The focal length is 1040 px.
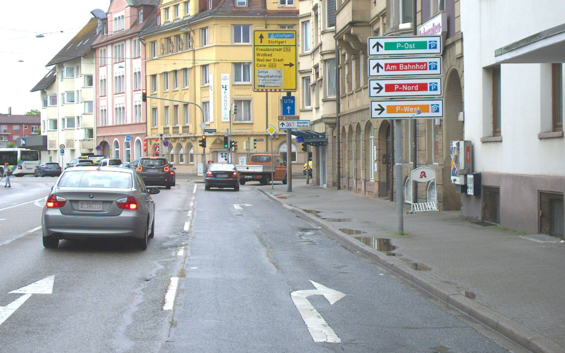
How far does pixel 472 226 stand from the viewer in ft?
71.9

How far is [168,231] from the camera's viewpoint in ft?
70.6

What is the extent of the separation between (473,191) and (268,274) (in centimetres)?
1157

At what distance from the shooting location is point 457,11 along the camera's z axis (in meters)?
26.4

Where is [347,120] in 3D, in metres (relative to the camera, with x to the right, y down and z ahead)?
(3.01, -2.57, 48.11)

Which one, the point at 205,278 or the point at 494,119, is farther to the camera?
the point at 494,119

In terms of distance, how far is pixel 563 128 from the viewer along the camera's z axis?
19.2 m

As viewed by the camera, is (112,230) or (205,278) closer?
(205,278)

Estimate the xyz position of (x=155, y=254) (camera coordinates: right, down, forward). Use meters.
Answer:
(-2.03, 1.24, 16.50)

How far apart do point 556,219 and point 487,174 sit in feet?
13.8

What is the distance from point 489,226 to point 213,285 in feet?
33.3

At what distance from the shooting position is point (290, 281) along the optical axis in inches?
528

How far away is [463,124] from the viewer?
1073 inches

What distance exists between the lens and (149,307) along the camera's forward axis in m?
10.9

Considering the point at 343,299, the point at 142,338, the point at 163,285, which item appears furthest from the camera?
the point at 163,285

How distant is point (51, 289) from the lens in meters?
12.0

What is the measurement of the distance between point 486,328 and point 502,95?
543 inches

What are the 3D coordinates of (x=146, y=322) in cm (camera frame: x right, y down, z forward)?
(-131, 139, 996)

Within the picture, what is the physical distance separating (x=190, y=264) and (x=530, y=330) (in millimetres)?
6601

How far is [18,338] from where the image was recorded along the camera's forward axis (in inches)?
352

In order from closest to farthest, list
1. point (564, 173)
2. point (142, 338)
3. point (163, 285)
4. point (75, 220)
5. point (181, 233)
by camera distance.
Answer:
point (142, 338)
point (163, 285)
point (75, 220)
point (564, 173)
point (181, 233)

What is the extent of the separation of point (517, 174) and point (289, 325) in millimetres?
12231

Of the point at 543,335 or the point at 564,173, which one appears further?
the point at 564,173
